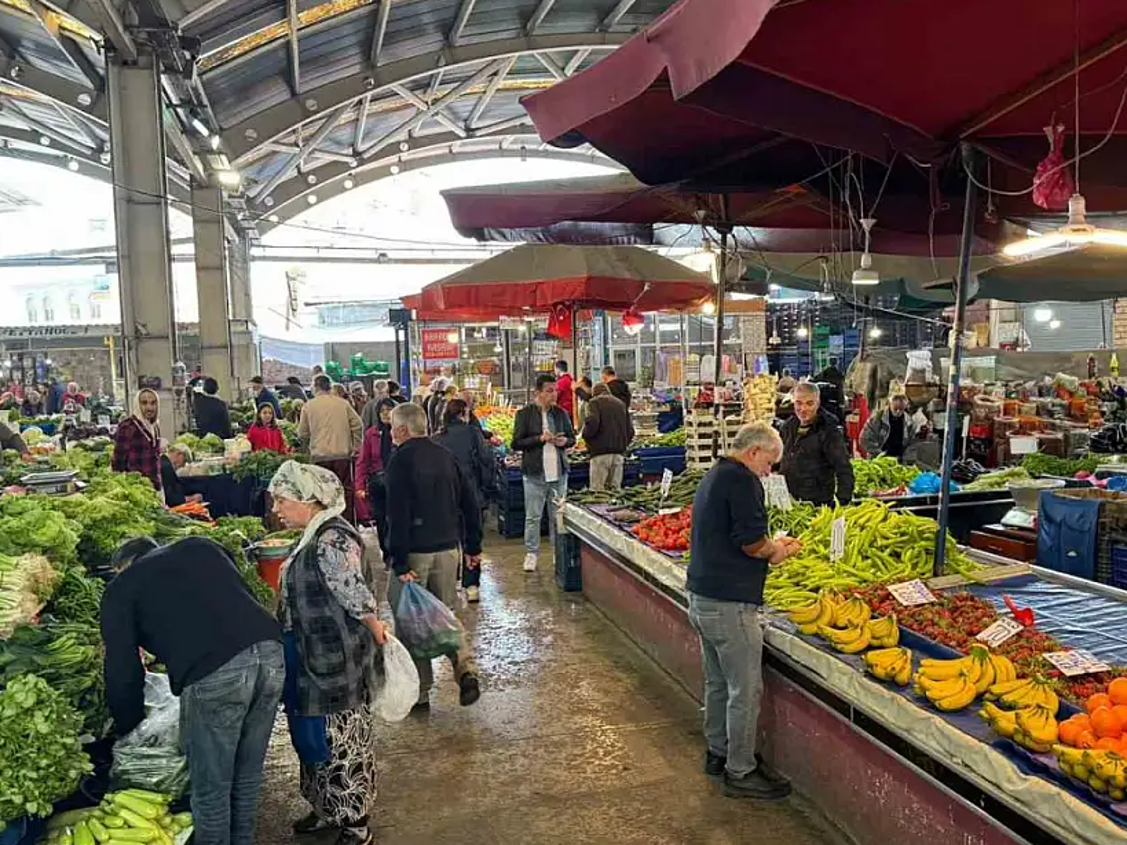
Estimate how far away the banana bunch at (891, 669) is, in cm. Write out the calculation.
Edge pixels: (862, 662), (913, 662)
True span ≈ 20.8 cm
Span in pixels = 913 - 862 = 51 px
Focal length ≈ 910 px
Depth = focal length × true span / span in pixels = 910 × 20.8 / 51 = 371.1 cm
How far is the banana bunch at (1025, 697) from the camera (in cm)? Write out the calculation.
Edge pixels: (985, 695), (1059, 701)
True span ≈ 26.4 cm
Span in pixels = √((1059 - 985)² + (701 - 695)²) = 74 px
Depth = focal length × true span / span in pixels = 910 × 26.4 / 74 = 324.6 cm
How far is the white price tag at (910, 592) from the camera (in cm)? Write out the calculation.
Edge pixels: (885, 587), (936, 599)
True span ≈ 24.8 cm
Span in pixels = √((936 - 885)² + (599 - 587)²) = 52 px
Depth = focal length × true span / span in pixels = 910 × 24.8 / 52 = 434.0 cm
